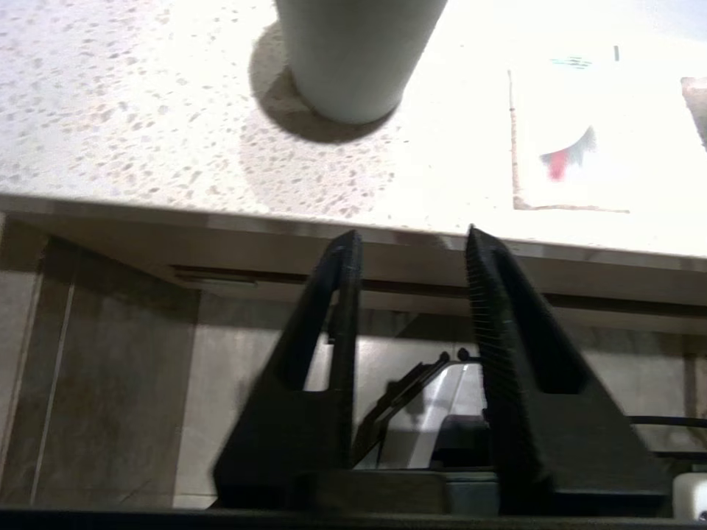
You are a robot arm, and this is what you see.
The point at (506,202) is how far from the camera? 9.7 inches
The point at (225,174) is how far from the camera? 9.4 inches
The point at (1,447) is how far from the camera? 17.9 inches
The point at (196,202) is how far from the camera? 9.3 inches
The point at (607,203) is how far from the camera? 9.7 inches
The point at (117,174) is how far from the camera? 9.3 inches
